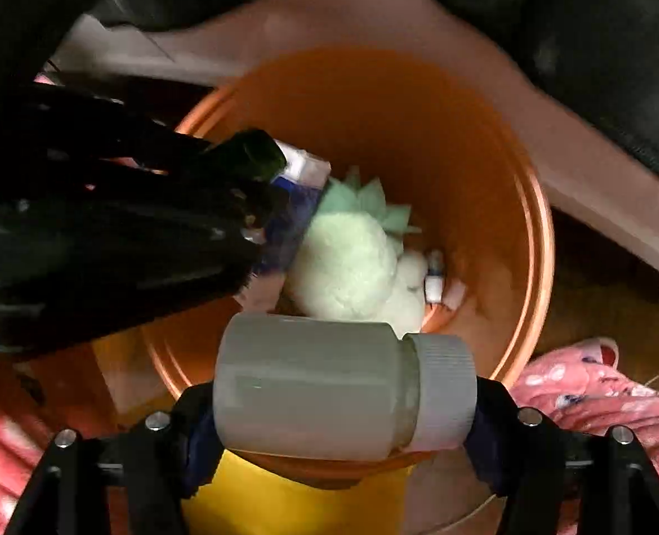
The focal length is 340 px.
white cap (x, y): (444, 392)
pixel (400, 499)–pixel (231, 337) distance: 31.7 centimetres.
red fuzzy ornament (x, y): Red fuzzy ornament not found.
